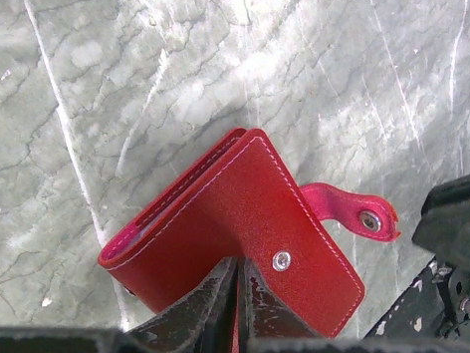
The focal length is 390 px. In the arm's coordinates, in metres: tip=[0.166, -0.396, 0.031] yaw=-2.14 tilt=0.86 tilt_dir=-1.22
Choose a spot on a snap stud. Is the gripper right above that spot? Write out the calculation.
Snap stud: pixel (280, 262)
Where the gripper would land: (223, 253)
Error right in the image ≈ 0.015 m
Error up in the image ≈ -0.002 m
Image right, in the arm's axes = (cos(yaw), sin(yaw)) = (cos(-2.14), sin(-2.14)) = (-0.539, -0.842)
Image up, in the arm's axes = (-sin(yaw), cos(yaw)) = (0.842, -0.539)
Move = error right · image right + error up · image up = 0.015 · (-0.539, -0.842) + (-0.002) · (0.842, -0.539) = (-0.010, -0.012) m
New position = tip + move = (0.166, -0.396) + (-0.010, -0.012) = (0.156, -0.408) m
Length of the move = √((-0.010)² + (-0.012)²) = 0.016 m
Lined up (within 0.02 m)? 0.016 < 0.02, so yes
